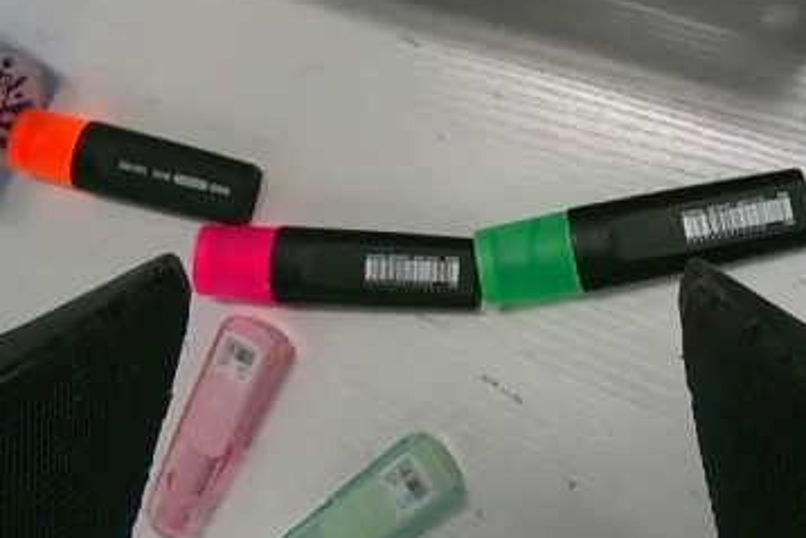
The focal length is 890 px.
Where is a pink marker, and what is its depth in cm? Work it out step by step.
Pixel: (251, 356)
Edges: (183, 416), (247, 444)
Span in the image = sqrt((247 - 183)^2 + (444 - 416)^2) = 70 px
Physical span ≈ 2.5 cm
Distance = focal length * physical span / span in the image = 890 * 2.5 / 70 = 31.8 cm
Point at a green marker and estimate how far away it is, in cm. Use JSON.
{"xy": [406, 491], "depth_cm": 28.5}
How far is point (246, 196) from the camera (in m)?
0.320
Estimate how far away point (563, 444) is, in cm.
28.6
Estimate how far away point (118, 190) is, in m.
0.330
